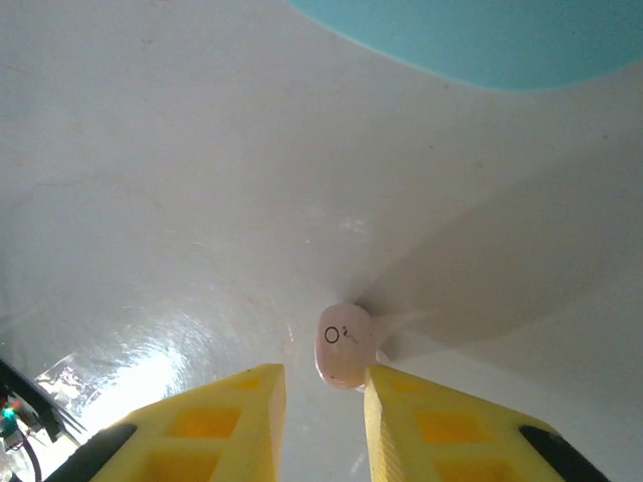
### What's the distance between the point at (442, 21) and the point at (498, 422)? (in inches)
2.6 in

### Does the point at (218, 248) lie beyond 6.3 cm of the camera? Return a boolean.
true

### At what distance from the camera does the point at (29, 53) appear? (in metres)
0.127 m

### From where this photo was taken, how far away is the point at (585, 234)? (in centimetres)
6.9 cm

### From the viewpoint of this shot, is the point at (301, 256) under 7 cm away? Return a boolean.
false

